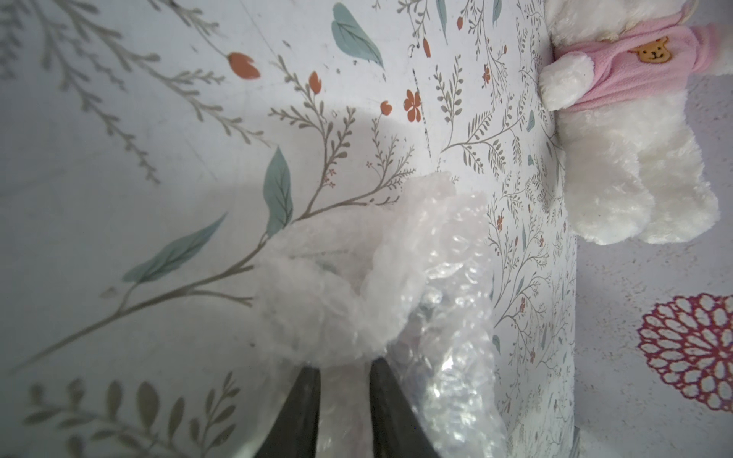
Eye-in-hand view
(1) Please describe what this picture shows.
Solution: The picture shows crumpled translucent bubble wrap in front of two dark gripper tips on a white surface printed with leaves and flowers, with a fluffy white plush toy in a pink top and a red openwork item near the right edge.
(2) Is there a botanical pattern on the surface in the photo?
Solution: Yes, the surface is decorated with leaves, branches and small flowers.
(3) In the gripper's own coordinates, how far up or down is the white teddy bear at pixel (618, 158) from its approach axis? I need it in mm. Return JSON. Count up as positive.
Solution: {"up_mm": 25}
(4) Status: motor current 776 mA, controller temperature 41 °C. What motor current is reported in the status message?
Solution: 776 mA.
(5) Looking at the image, how far left or right of the fingertips is the white teddy bear at pixel (618, 158)? I need it in mm. Return JSON. Use signs: + is right.
Solution: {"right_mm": 295}
